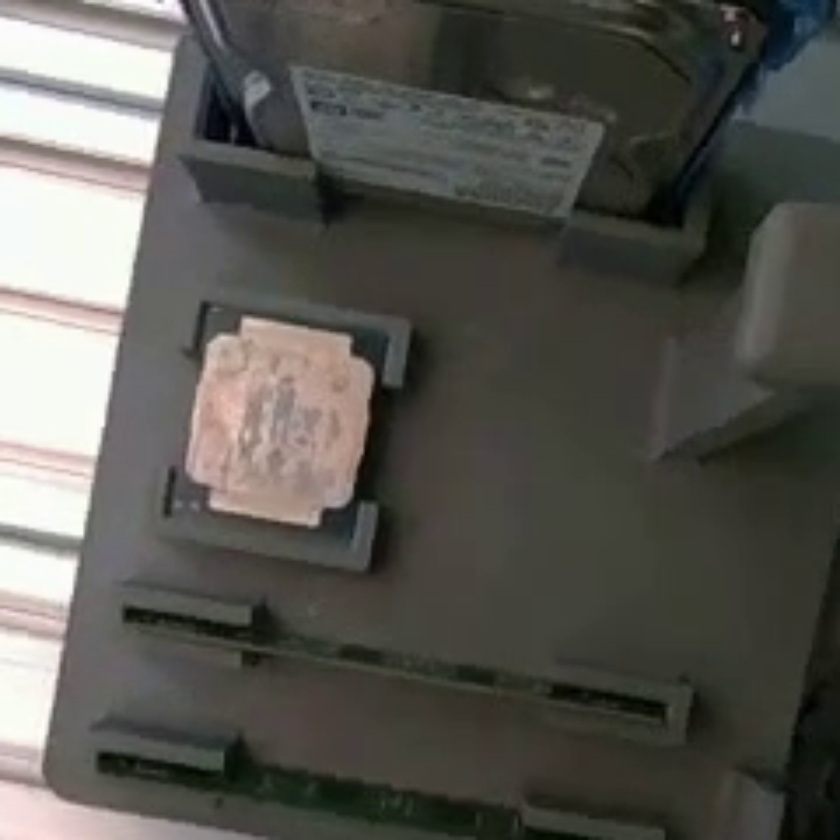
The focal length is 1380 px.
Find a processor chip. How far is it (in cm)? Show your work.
Pixel: (285, 418)
Edges: (263, 521), (295, 328)
Apparent span = sqrt((295 - 263)**2 + (521 - 328)**2) = 196 px
Actual span ~ 4.9 cm
Depth = focal length * actual span / apparent span = 1380 * 4.9 / 196 = 34.5 cm
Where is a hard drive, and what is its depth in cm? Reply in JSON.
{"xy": [460, 68], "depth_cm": 25.0}
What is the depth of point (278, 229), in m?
0.360
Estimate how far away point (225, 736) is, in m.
0.358
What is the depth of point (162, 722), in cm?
35.8
